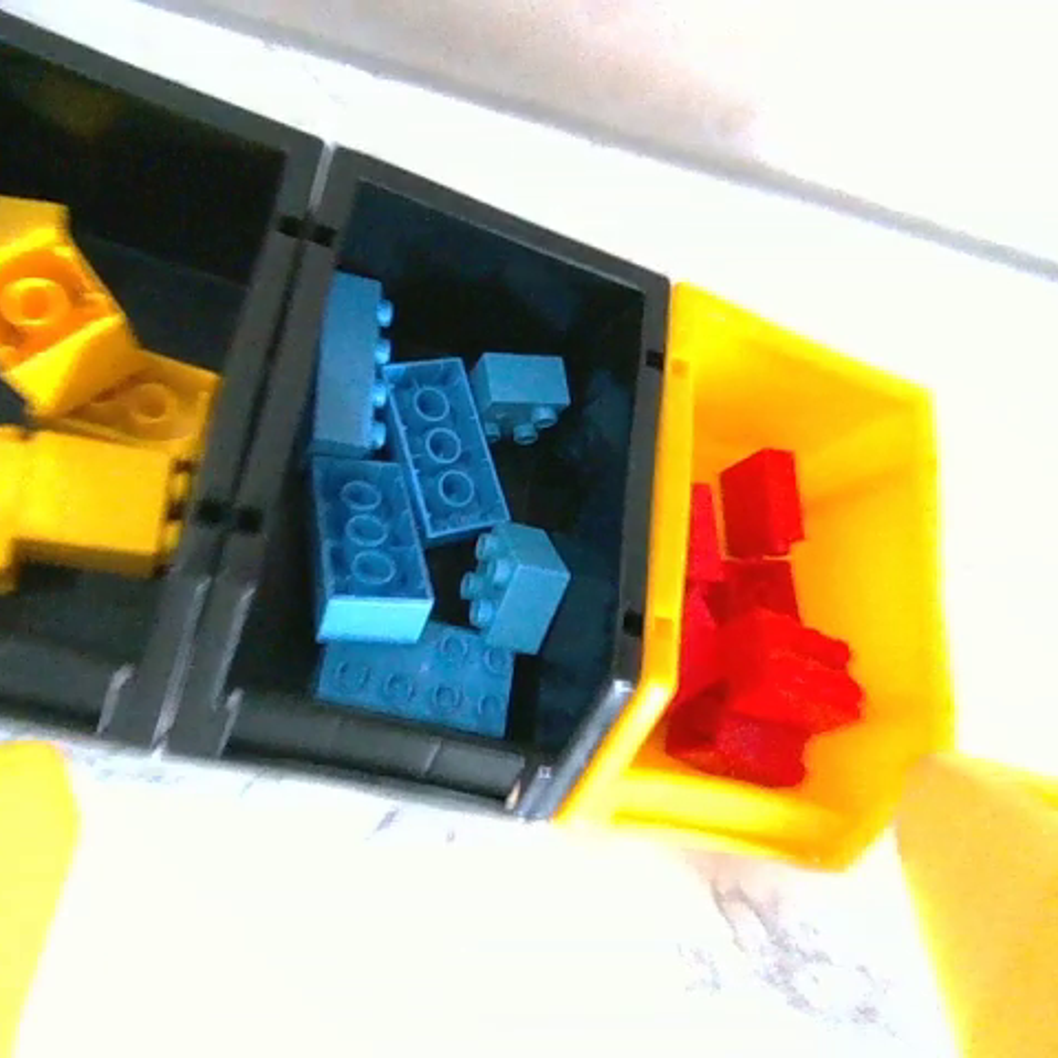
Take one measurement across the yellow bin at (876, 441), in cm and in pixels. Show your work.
True size ~ 18.0 cm
Edges: (738, 850), (848, 357)
Size in the image = sqrt((848 - 738)**2 + (850 - 357)**2) = 505 px
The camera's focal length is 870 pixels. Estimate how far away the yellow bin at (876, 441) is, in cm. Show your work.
Depth = focal length * true size / size in the image = 870 * 18.0 / 505 = 31.0 cm
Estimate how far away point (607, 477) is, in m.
0.276
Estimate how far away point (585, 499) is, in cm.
28.7
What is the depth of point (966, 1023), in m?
0.082
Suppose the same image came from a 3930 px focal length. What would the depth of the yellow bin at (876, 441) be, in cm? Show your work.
Depth = focal length * true size / size in the image = 3930 * 18.0 / 505 = 140.1 cm
